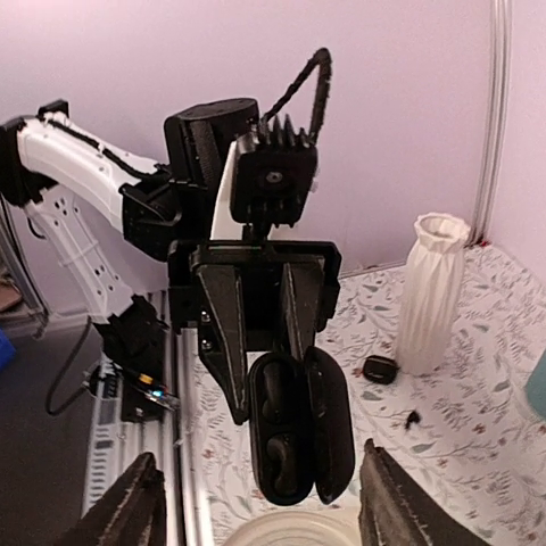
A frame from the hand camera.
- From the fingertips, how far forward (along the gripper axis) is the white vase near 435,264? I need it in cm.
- Approx. 33.1 cm.
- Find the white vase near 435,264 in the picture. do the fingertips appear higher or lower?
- Lower.
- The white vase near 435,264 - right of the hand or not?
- yes
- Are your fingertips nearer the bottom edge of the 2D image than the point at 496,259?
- Yes.
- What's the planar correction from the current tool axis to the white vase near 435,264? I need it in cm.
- Right: 21.4 cm, then down: 9.0 cm.
